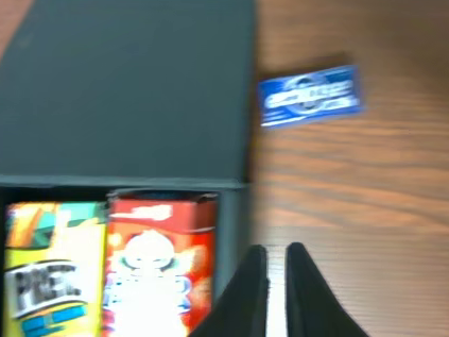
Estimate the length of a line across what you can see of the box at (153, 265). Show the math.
Physical size ≈ 7.5 cm
Opposite edges: (107, 263), (213, 268)
Size in pixels = √((213 - 107)² + (268 - 263)²) = 106 px
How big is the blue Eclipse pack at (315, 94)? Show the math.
Physical size ≈ 7.7 cm
Opposite edges: (261, 105), (358, 87)
Size in pixels = √((358 - 261)² + (105 - 87)²) = 99 px
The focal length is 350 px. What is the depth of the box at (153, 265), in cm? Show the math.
Depth = focal length · physical size / size in pixels = 350 · 7.5 / 106 = 24.8 cm
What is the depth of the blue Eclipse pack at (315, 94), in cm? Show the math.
Depth = focal length · physical size / size in pixels = 350 · 7.7 / 99 = 27.2 cm
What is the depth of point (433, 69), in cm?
29.0
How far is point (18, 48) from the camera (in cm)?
27.7
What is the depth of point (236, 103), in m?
0.241
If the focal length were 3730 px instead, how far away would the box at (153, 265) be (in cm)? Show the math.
Depth = focal length · physical size / size in pixels = 3730 · 7.5 / 106 = 263.9 cm
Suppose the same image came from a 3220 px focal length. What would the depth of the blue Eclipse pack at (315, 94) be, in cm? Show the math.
Depth = focal length · physical size / size in pixels = 3220 · 7.7 / 99 = 250.4 cm
